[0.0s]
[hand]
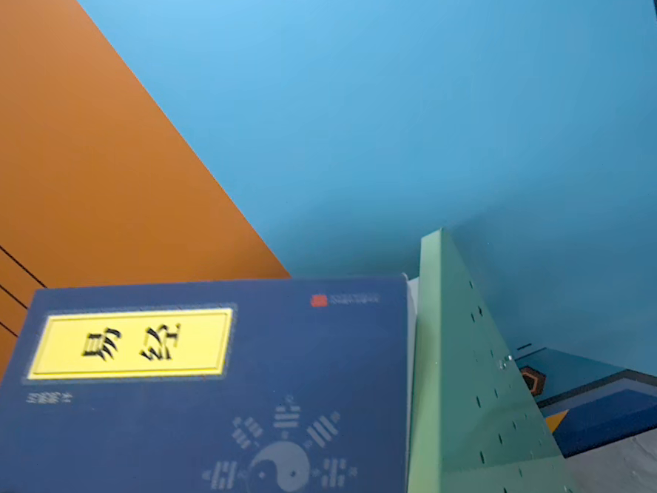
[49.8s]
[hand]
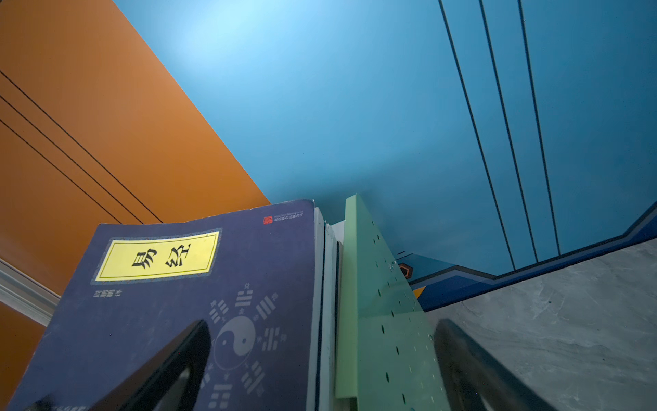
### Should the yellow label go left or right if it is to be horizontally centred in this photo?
right

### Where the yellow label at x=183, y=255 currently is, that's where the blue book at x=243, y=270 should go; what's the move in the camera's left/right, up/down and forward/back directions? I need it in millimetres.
53 mm left, 6 mm up, 15 mm forward

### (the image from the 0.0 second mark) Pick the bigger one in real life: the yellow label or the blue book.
the blue book

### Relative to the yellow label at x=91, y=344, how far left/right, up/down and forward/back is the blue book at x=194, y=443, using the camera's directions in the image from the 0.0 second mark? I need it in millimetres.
60 mm right, 36 mm down, 32 mm back

